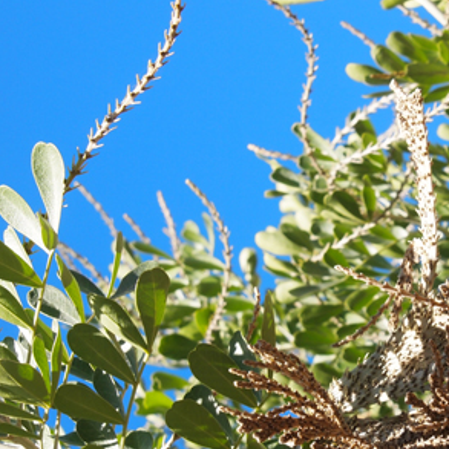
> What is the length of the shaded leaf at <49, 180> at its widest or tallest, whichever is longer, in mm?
27 millimetres
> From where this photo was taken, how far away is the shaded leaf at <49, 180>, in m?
0.368 metres
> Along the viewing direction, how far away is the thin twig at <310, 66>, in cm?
53.8 centimetres
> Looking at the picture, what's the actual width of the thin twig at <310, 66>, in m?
0.004 metres
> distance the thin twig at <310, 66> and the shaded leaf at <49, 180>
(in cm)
19.8 centimetres
